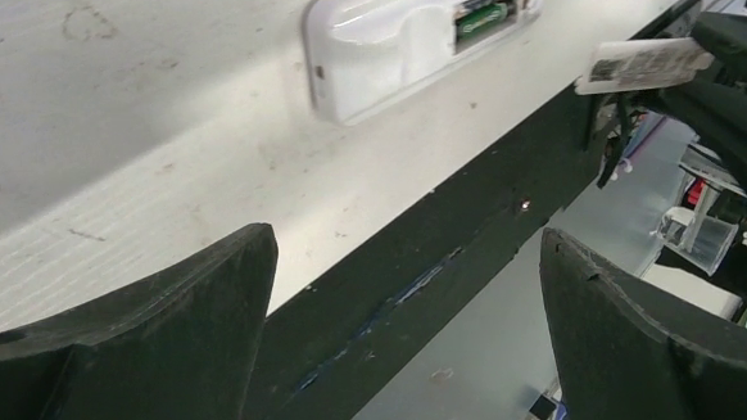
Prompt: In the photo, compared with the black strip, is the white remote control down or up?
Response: up

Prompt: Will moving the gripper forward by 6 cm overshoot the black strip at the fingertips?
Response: no

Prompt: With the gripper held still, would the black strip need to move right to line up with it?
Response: no

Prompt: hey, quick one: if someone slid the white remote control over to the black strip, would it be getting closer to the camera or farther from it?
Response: farther

